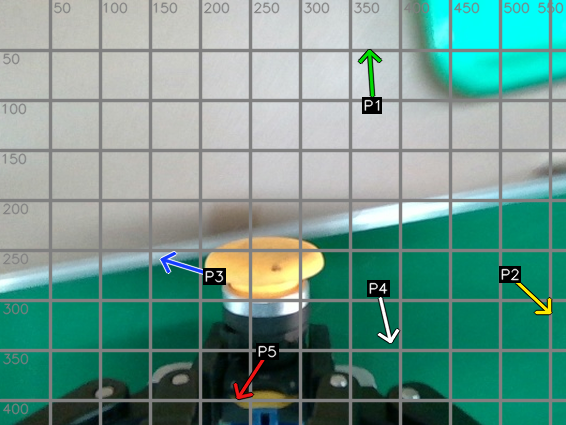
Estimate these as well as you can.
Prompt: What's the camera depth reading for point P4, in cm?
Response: 18.7 cm

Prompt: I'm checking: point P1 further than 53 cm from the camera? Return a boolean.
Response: false

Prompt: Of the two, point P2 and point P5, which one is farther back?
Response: point P2

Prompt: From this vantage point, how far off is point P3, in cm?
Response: 18.4 cm

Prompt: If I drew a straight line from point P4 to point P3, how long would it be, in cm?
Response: 10.8 cm

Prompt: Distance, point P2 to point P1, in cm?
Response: 16.4 cm

